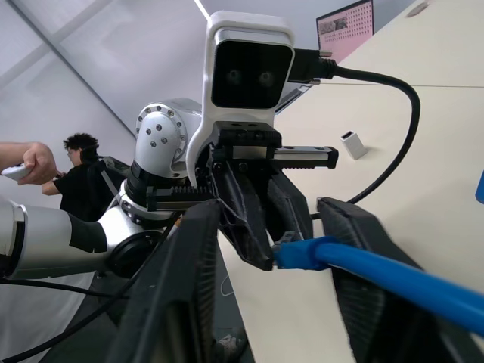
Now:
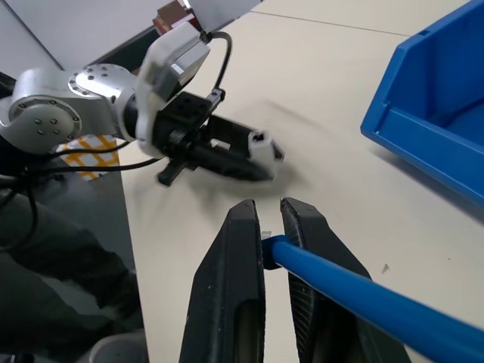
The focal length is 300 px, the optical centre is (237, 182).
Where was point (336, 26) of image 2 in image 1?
[418, 83]
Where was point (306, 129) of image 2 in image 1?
[412, 191]
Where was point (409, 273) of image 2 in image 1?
out of view
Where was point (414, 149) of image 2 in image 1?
out of view
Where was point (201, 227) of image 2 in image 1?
[318, 298]
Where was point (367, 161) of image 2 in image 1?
out of view
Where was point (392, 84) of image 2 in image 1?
out of view
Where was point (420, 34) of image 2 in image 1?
out of view
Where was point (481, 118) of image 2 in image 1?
out of view
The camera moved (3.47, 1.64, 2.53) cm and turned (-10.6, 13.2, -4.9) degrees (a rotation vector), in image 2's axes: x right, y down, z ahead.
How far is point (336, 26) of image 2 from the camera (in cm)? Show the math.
In image 1: (418, 83)
Lens distortion: small
With the camera's turn undone = (418, 83) rotated by (10.6, -13.2, 4.9) degrees = (353, 45)
Parallax in y = 45 - 26 = 19 px
Pixels from centre = 45 - 182 = -137 px
Depth = (focal length · move down - pixels from centre · move ahead) / parallax = (300 · 1.64 - (-137) · 2.53) / 19 = (492 - (-346.61)) / 19 = 838.61 / 19 = 44.1 cm
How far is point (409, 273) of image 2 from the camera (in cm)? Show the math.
In image 1: out of view, so can't triangulate
Estimated depth ≈ 17.9 cm
